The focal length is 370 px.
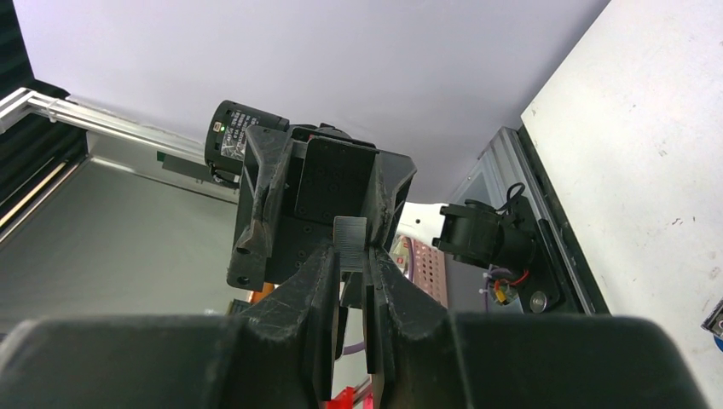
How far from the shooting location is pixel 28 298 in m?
2.480

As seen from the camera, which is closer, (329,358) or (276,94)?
(329,358)

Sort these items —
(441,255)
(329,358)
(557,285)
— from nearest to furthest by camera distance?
1. (329,358)
2. (557,285)
3. (441,255)

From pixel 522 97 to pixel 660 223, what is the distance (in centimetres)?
38.3

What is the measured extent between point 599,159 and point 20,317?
3.274 metres

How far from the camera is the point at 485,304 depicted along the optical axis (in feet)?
2.059

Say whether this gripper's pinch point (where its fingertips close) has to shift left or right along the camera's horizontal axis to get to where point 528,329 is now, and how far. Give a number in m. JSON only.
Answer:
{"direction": "right", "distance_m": 0.018}

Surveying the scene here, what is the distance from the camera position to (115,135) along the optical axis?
78.5 cm

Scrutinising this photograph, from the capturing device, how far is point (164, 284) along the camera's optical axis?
278.2 centimetres

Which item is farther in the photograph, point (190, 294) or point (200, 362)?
point (190, 294)

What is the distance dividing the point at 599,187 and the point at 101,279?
3.169 m

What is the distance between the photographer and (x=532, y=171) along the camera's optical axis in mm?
620

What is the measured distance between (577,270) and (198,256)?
300.2 centimetres

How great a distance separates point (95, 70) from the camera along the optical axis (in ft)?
2.350

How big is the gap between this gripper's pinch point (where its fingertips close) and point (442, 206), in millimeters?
388

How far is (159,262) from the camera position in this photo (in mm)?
2878

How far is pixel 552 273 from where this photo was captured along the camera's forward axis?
1.628 feet

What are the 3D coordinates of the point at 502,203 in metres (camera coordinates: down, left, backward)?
(-0.001, -0.261, -0.672)

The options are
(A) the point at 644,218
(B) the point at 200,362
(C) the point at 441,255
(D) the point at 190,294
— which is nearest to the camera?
(B) the point at 200,362

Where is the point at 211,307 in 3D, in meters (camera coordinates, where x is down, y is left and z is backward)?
(0.774, 1.101, -2.761)

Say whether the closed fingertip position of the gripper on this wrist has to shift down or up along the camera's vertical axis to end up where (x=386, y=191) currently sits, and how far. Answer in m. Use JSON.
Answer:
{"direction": "up", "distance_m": 0.024}

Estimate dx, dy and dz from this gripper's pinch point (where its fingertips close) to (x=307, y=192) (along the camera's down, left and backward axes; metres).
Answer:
(-0.025, 0.027, -0.066)

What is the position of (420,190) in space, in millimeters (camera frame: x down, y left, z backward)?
(-32, -148, -886)

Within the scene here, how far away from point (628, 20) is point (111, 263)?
129.19 inches

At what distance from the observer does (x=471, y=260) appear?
51.9cm

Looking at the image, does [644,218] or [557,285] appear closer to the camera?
[644,218]

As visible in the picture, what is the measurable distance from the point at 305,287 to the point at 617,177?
49.4 cm
